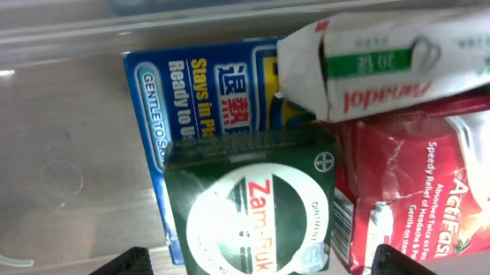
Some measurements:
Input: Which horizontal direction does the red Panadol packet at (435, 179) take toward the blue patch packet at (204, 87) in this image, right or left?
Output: Left.
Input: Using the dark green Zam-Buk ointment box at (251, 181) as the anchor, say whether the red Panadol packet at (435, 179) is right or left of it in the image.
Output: Right.
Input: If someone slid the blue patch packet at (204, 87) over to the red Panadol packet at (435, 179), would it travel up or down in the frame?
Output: Down.
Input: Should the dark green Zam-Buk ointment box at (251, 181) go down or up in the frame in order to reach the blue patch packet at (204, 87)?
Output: Up.
